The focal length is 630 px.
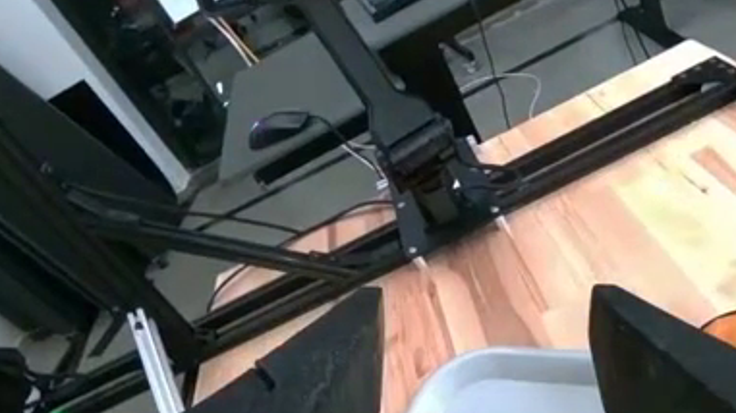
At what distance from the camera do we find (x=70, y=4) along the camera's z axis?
11.509ft

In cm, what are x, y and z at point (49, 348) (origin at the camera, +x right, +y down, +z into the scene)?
(-152.1, 68.4, 318.2)

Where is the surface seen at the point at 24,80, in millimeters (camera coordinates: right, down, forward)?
(-1714, -637, 3328)

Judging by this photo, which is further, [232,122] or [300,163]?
[232,122]

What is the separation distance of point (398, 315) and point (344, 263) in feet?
0.371

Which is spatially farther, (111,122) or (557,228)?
(111,122)

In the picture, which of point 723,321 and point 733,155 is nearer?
point 723,321

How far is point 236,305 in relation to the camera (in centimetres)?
83.5

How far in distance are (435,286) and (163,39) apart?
3.352m

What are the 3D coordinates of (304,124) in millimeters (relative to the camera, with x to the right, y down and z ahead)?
(-104, -139, 1081)

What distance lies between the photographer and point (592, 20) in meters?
3.049

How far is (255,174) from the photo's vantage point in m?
1.093

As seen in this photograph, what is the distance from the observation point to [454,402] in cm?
55.3

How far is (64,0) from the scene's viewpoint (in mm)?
3495

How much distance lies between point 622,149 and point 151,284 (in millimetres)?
582

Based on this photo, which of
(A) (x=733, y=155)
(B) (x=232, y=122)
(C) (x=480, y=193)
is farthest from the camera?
(B) (x=232, y=122)

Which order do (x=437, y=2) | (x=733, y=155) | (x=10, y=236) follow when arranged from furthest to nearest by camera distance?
1. (x=10, y=236)
2. (x=437, y=2)
3. (x=733, y=155)

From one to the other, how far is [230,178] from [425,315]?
1.810ft

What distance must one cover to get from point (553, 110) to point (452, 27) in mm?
248

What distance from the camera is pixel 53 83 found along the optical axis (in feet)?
11.201

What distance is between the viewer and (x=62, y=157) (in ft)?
10.323

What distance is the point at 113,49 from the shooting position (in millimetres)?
3653

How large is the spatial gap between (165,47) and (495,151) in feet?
10.585
